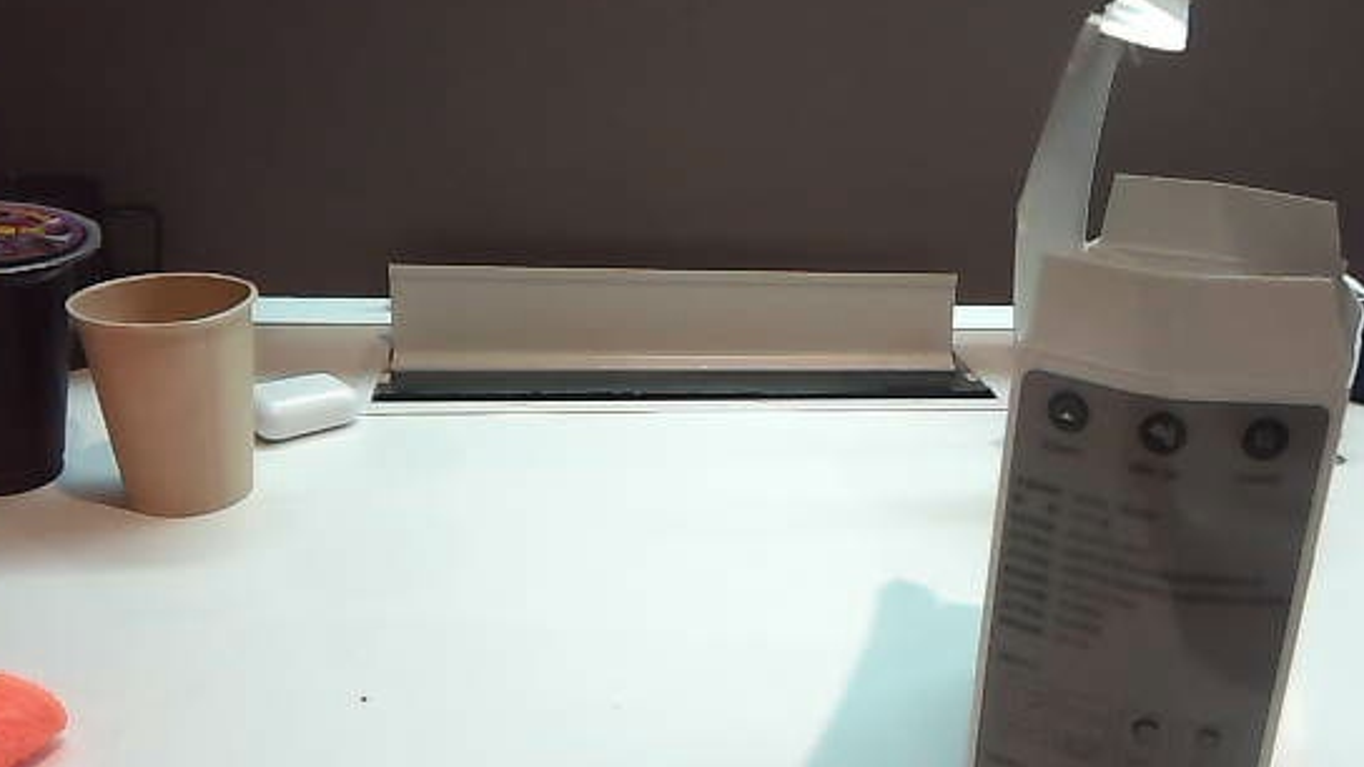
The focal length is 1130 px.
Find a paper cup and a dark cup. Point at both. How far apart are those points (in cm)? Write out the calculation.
Paper cup: at (174, 392), depth ≈ 48.4 cm
Dark cup: at (16, 334), depth ≈ 48.3 cm
Difference in the image plane ≈ 7.1 cm
Depth difference = 48.4 - 48.3 = 0.1 cm
Distance = sqrt(difference in the image plane^2 + depth difference^2) = sqrt(7.1^2 + 0.1^2) = 7.1 cm
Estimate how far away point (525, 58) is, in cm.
70.5
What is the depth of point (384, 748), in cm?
37.7
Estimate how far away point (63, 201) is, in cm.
65.9
